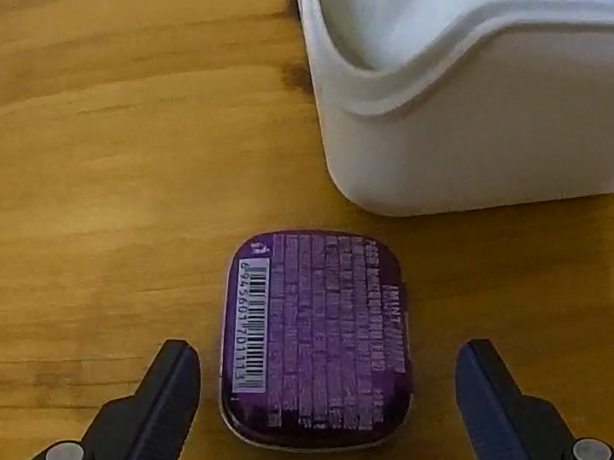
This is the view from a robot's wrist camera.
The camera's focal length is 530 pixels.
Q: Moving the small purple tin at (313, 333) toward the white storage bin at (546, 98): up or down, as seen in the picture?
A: Up.
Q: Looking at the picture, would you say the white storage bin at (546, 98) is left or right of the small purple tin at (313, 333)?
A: Right.
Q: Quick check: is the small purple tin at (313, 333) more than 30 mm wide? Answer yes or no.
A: Yes.
